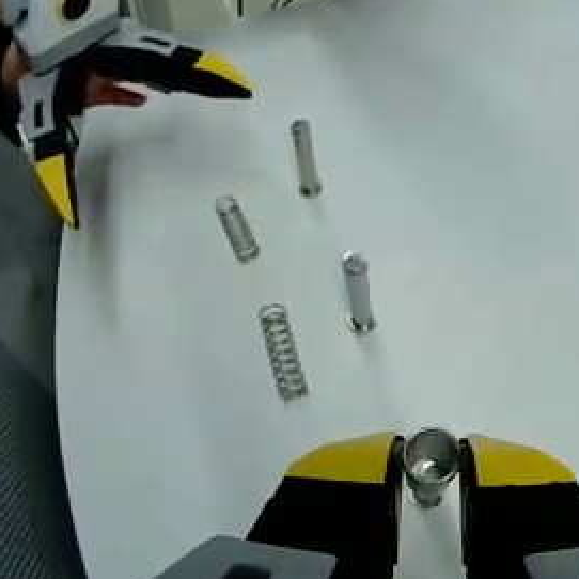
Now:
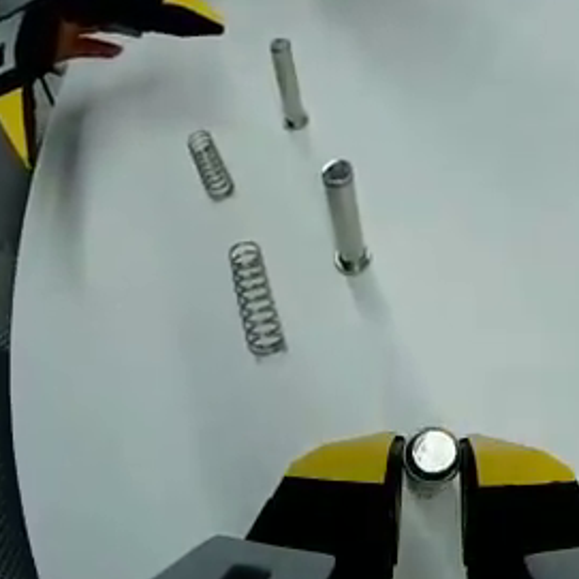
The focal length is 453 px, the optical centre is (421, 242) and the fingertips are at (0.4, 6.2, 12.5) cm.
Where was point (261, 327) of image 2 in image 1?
[288, 376]
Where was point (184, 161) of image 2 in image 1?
[213, 223]
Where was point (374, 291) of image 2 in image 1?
[380, 347]
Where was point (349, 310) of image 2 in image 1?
[359, 363]
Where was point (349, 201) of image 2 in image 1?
[362, 284]
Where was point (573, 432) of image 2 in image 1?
[569, 451]
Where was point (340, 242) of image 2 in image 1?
[353, 307]
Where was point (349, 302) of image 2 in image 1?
[359, 356]
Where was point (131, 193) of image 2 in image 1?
[162, 246]
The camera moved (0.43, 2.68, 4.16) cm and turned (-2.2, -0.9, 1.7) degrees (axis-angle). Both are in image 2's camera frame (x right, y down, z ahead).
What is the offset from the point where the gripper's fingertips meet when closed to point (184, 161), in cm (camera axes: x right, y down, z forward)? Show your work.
In image 1: (213, 223)
Lens distortion: too large to triangulate
Depth ≈ 25.2 cm
Right of the camera ≈ -14.7 cm
Down from the camera ≈ -5.1 cm
From the fingertips = (right, down, depth) − fingertips = (-14.7, -5.1, 25.2) − (0.4, 6.2, 12.5) = (-15.1, -11.3, 12.7) cm
Would closing now pinch that exact spot? no
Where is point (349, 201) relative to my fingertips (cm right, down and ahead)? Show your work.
In image 1: (362, 284)
Lens distortion: small
Corrected for the turn = (362, 284) rotated by (2.2, 0.9, -1.7) degrees = (370, 268)
Shift in y = 268 − 201 = 67 px
Pixels from centre = 268 − 242 = 26 px
Depth = (focal length × move down − pixels from centre × move ahead) / shift = (453 × 2.68 − 26 × 4.16) / 67 = (1214.04 − 108.16) / 67 = 1105.88 / 67 = 16.5 cm
Right of the camera = (x − centre x) × depth / focal length = (349 − 421) × 16.5 / 453 = -2.6 cm
Down from the camera = (y − centre y) × depth / focal length = (201 − 242) × 16.5 / 453 = -1.5 cm
From the fingertips = (right, down, depth) − fingertips = (-2.6, -1.5, 16.5) − (0.4, 6.2, 12.5) = (-3.0, -7.7, 4.0) cm
Would closing now pinch that exact spot? no
